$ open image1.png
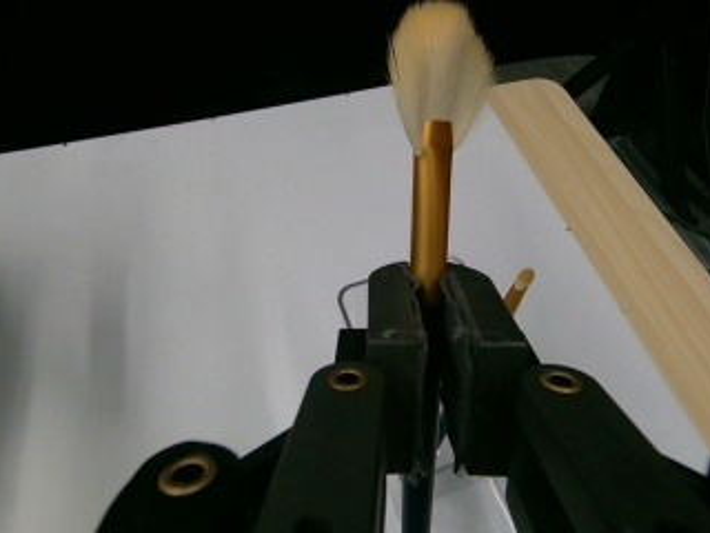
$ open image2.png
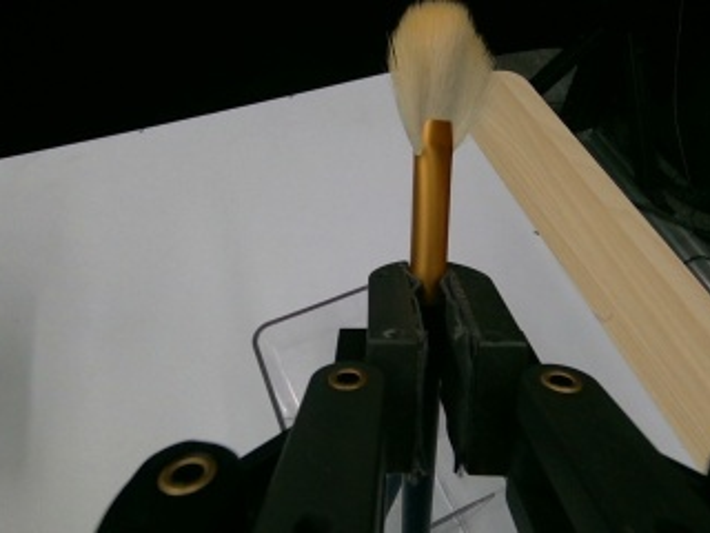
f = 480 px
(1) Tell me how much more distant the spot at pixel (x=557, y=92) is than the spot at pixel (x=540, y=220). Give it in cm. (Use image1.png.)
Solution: around 11.8 centimeters
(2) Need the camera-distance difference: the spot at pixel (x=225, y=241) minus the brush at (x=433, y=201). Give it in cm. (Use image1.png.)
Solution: around 27.1 centimeters
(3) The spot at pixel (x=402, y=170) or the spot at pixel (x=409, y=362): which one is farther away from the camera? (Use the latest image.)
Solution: the spot at pixel (x=402, y=170)
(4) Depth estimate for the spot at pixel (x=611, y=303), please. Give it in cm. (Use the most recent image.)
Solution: around 33.0 centimeters
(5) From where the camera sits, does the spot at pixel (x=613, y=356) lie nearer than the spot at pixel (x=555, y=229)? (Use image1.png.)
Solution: yes
